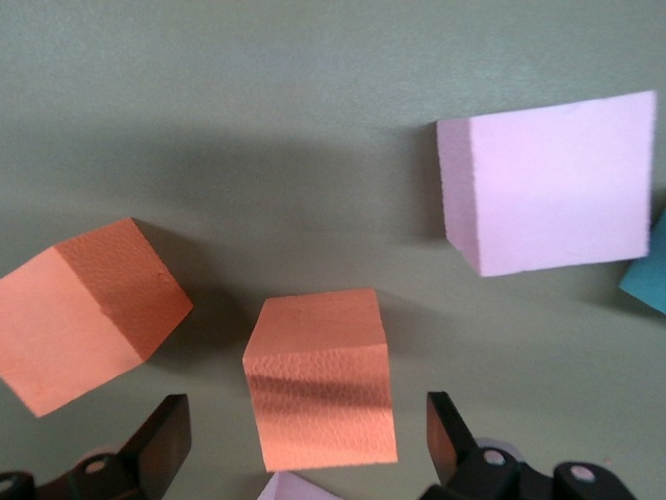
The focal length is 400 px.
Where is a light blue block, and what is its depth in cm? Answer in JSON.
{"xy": [643, 280], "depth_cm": 19.8}
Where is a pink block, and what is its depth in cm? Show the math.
Position in the image: (546, 184)
Edges: (544, 107), (563, 264)
Size in the image = √((563 - 544)² + (264 - 107)²) = 158 px
Actual size ≈ 5.7 cm
Distance = focal length · actual size / size in the image = 400 · 5.7 / 158 = 14.4 cm
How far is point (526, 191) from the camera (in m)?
0.143
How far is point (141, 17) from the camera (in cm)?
18.4
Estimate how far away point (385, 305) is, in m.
0.220
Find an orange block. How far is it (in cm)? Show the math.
Position in the image: (88, 307)
Edges: (41, 254), (118, 374)
Size in the image = √((118 - 41)² + (374 - 254)²) = 143 px
Actual size ≈ 5.7 cm
Distance = focal length · actual size / size in the image = 400 · 5.7 / 143 = 15.9 cm
